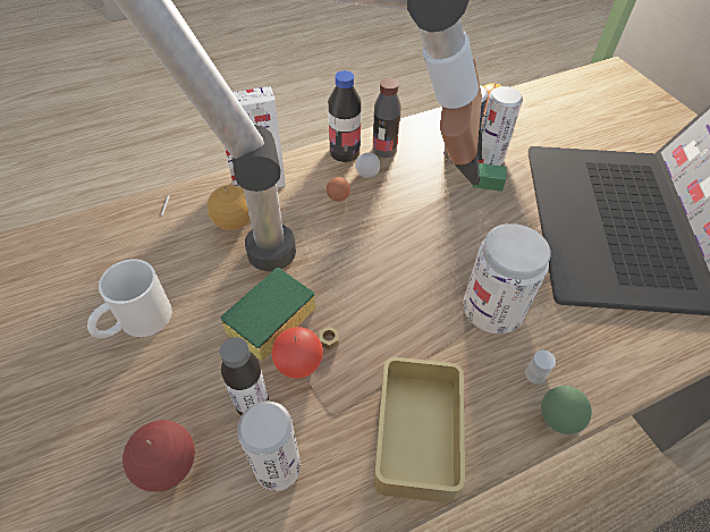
**Need to know the nearer one: the point at (x=132, y=231) or the cylinder at (x=540, y=366).**
the cylinder at (x=540, y=366)

**Need to know the nearer one: the tray at (x=421, y=430) or the can at (x=499, y=124).**
the tray

**Need to know the nearer one: the point at (x=495, y=331) or the point at (x=244, y=73).**
the point at (x=495, y=331)

**Need to know the nearer one: the point at (x=670, y=279) or the point at (x=447, y=107).**
the point at (x=447, y=107)

**Need to know the nearer one: the point at (x=603, y=439) or the jar at (x=506, y=278).**
the jar at (x=506, y=278)

